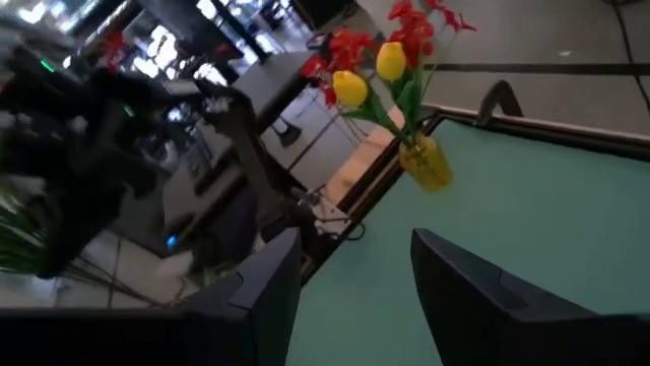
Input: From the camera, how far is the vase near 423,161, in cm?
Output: 55.6
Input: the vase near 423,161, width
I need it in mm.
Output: 64
